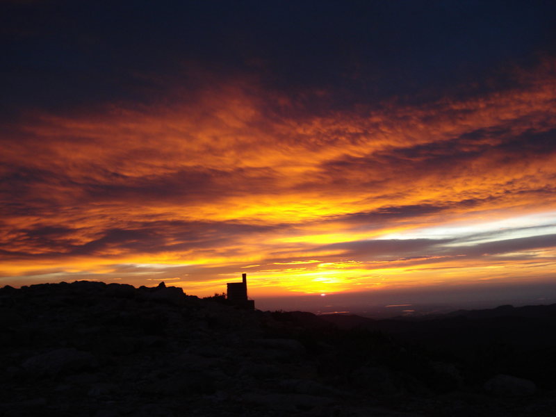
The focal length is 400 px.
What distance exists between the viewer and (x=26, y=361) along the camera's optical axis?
31.2ft

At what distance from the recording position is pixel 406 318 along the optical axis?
58250 millimetres

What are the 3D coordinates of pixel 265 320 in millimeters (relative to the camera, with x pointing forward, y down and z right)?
(17625, 4959, -572)

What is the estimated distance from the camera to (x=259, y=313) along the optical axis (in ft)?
65.0

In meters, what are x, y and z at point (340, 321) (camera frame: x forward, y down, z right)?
(35.44, 10.10, 5.56)

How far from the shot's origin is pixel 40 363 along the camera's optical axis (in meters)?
9.27

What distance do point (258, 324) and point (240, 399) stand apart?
8681 millimetres

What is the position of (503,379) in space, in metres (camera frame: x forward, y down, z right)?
(10.01, 4.31, 5.69)

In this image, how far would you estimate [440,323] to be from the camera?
49.5m

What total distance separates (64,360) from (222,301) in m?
12.8

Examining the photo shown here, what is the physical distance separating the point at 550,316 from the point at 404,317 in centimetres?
2069

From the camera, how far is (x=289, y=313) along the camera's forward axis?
67.9 ft

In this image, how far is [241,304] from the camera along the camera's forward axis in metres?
21.9

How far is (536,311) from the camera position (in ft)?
235

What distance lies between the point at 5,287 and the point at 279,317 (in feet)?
42.2

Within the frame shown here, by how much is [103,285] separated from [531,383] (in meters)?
17.5

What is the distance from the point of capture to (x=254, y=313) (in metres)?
19.4

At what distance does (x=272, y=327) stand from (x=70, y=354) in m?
7.97
